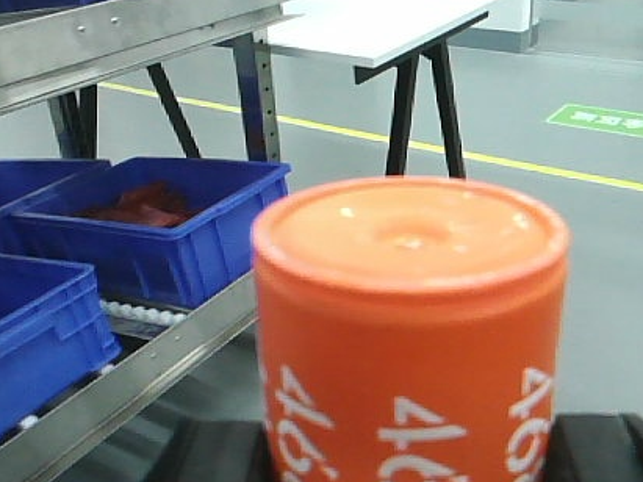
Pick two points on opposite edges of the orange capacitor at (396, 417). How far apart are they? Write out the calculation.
True span ≈ 4.0 cm
Opposite edges: (265, 417), (553, 417)
Apparent span = 553 - 265 = 288 px
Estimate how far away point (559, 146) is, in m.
3.14
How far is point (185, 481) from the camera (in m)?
0.10
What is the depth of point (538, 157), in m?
3.05
